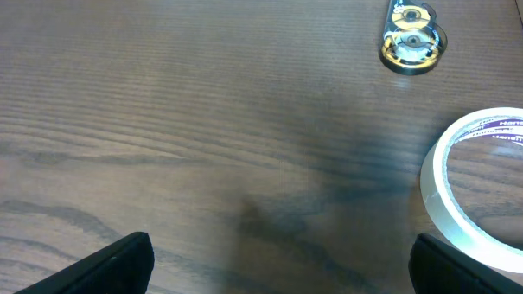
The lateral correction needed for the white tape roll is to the right.
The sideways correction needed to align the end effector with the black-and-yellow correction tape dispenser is 10.3 centimetres to the right.
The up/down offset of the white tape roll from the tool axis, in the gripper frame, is 1.1 centimetres up.
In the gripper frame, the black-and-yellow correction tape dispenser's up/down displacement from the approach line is 5.6 centimetres up.
